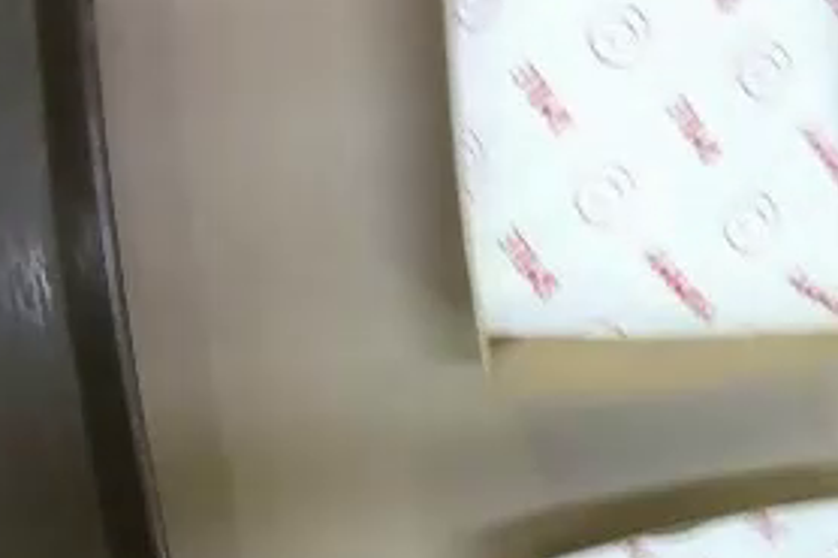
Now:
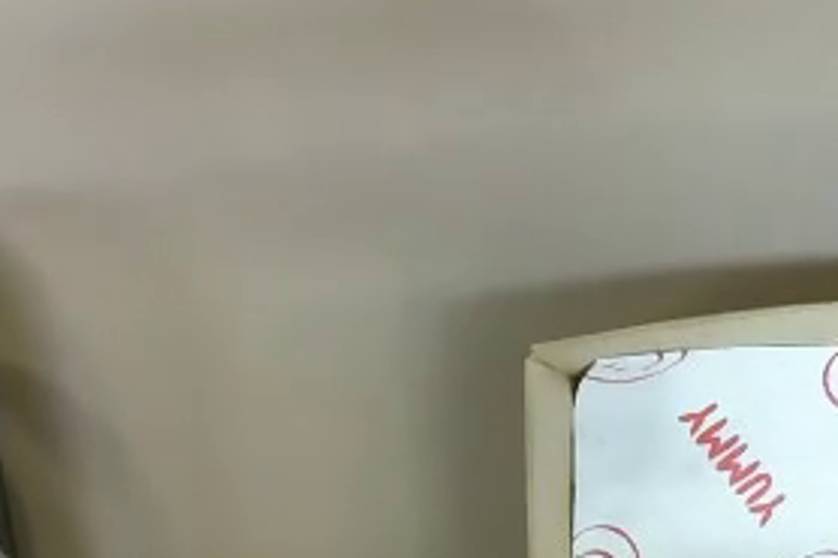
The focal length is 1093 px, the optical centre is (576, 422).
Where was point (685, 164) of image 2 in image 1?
out of view
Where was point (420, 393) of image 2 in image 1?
out of view
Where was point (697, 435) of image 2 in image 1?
out of view
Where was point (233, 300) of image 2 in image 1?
out of view
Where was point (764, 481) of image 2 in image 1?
out of view
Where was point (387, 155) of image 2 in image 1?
out of view
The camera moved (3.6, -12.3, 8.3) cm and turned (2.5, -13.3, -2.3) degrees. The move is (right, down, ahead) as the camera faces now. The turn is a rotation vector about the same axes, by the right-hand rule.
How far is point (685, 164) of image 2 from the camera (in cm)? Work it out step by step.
In image 1: out of view, so can't triangulate
Estimated depth ≈ 18.1 cm
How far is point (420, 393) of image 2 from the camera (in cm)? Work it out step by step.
In image 1: out of view, so can't triangulate
Estimated depth ≈ 18.5 cm
